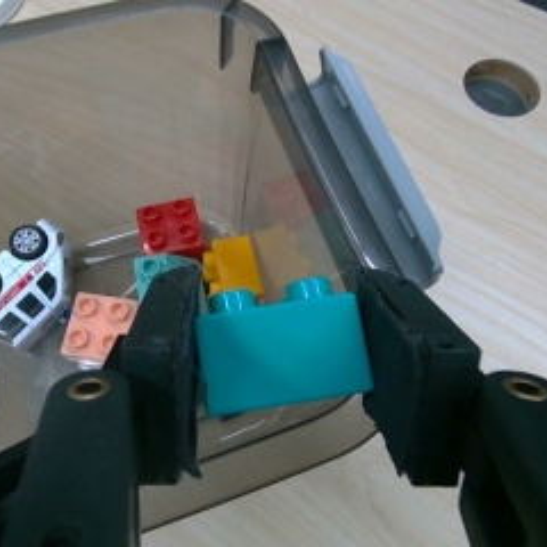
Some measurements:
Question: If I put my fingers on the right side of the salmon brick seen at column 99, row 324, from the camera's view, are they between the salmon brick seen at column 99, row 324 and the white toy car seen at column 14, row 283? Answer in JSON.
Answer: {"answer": "no"}

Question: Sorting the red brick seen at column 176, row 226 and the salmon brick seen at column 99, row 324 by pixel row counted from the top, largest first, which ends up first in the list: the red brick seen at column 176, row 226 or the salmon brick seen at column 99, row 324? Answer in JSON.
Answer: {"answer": "the salmon brick"}

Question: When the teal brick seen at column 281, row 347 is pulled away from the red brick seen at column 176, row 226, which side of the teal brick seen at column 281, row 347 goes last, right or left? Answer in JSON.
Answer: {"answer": "left"}

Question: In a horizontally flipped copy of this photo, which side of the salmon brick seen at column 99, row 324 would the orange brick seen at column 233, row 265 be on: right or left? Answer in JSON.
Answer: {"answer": "left"}

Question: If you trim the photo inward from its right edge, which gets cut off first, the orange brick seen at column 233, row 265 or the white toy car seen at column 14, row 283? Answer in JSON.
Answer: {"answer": "the orange brick"}

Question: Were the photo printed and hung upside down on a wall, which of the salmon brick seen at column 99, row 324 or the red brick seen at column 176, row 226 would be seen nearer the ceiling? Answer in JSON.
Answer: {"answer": "the salmon brick"}

